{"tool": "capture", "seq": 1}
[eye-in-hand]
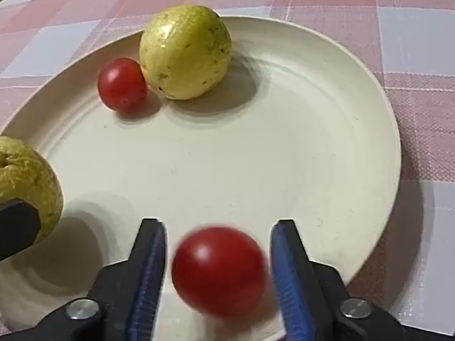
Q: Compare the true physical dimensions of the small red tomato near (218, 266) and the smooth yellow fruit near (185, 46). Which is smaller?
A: the small red tomato
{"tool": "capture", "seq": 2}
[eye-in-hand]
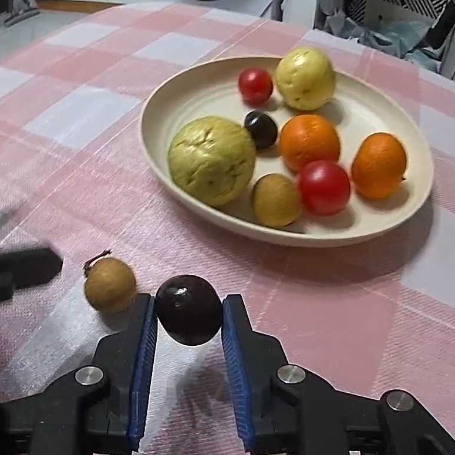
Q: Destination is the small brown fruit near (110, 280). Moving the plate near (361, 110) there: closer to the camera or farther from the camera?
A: closer
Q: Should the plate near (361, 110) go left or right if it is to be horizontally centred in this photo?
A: left
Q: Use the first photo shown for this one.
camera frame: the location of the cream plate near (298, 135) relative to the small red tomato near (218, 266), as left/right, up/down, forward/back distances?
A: right by 3.7 cm, up by 3.7 cm and forward by 7.0 cm
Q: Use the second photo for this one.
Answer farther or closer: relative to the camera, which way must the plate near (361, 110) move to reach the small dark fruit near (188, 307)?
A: closer
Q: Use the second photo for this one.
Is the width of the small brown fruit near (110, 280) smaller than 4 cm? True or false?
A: true
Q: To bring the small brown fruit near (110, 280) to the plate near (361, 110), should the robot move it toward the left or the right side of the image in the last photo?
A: right
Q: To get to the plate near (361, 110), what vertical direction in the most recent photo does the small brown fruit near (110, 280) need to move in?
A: up
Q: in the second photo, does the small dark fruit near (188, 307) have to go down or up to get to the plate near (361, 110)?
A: up
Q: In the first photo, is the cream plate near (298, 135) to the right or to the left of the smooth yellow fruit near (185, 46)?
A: right
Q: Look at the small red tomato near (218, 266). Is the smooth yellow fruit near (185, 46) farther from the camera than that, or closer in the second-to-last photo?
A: farther
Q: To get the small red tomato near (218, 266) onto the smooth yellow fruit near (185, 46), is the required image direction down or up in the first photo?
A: up
